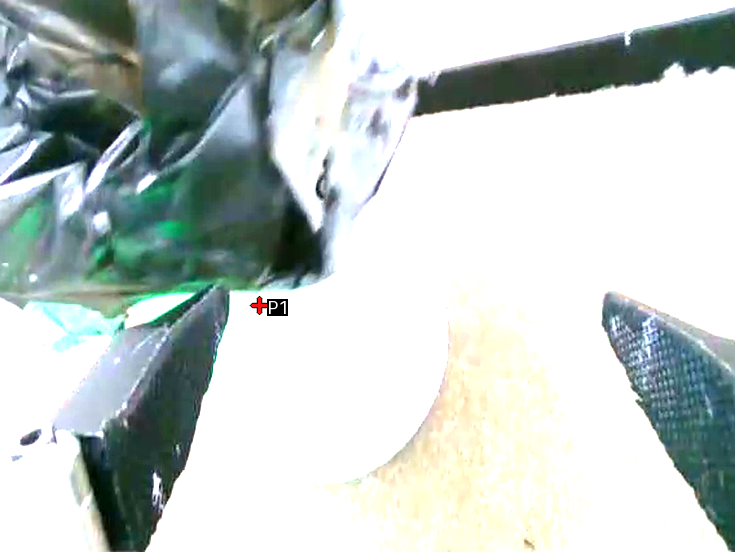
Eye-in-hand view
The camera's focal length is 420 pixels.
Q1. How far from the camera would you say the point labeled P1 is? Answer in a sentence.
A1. The point labeled P1 sits 24.4cm from the camera.

